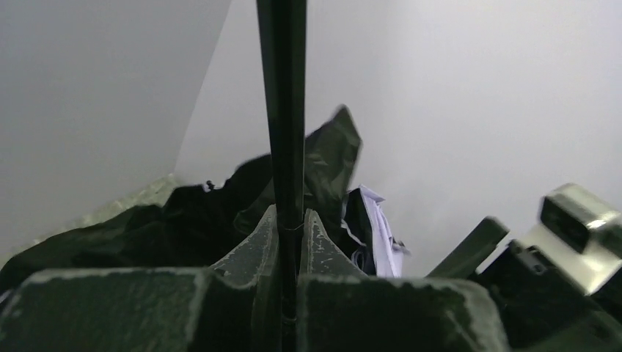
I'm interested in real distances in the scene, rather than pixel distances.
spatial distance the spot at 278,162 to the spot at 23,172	544 mm.
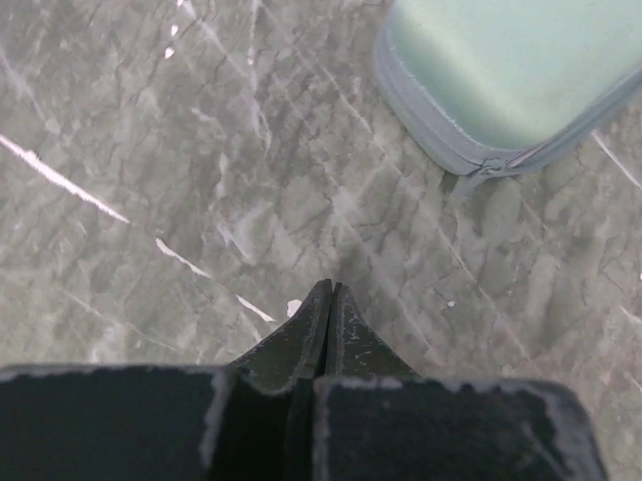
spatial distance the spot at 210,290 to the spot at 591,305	148 mm.
